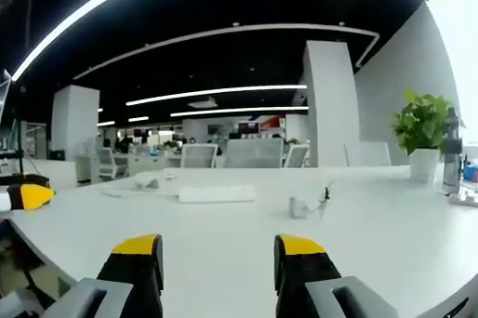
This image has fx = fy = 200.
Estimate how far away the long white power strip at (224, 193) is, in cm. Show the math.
Physical size ≈ 22.7 cm
Edge pixels: (178, 195), (255, 193)
Size in the image = √((255 − 178)² + (195 − 193)²) = 77 px
Distance = focal length × physical size ÷ size in the image = 200 × 22.7 ÷ 77 = 59.0 cm
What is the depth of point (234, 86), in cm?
437.1
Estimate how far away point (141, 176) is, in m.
0.768
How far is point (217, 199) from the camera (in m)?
0.524
